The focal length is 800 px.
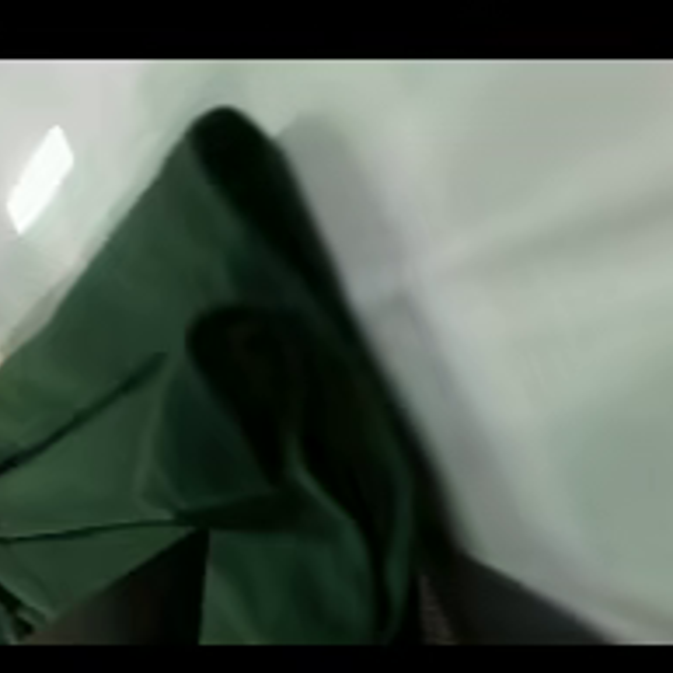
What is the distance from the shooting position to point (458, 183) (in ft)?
0.45

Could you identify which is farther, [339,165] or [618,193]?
[339,165]

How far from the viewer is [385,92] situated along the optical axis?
0.469ft

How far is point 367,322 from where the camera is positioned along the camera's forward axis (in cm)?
16.7

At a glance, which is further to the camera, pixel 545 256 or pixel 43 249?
pixel 43 249

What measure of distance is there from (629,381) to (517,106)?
45mm

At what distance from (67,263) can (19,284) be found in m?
0.06

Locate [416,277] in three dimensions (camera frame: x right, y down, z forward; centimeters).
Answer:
(1.5, -1.1, 15.1)

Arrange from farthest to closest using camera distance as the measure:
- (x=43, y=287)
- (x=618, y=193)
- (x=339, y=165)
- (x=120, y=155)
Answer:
(x=43, y=287) > (x=120, y=155) > (x=339, y=165) > (x=618, y=193)

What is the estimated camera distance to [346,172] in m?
0.16

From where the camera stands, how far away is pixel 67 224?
0.26 m

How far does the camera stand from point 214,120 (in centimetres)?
17.8

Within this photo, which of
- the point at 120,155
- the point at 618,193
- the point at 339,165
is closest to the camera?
the point at 618,193

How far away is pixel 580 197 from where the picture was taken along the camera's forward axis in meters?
0.12

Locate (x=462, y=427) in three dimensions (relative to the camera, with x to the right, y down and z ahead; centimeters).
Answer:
(2.4, 1.8, 15.5)

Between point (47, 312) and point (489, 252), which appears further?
point (47, 312)

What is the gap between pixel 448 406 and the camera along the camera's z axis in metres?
0.16

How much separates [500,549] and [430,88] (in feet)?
0.29

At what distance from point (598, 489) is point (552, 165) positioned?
54mm

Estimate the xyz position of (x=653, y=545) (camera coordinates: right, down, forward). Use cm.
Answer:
(5.2, 3.4, 13.1)

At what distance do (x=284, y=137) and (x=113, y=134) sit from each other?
0.244 feet

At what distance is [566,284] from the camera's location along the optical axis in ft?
0.42

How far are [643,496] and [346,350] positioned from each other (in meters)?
0.07
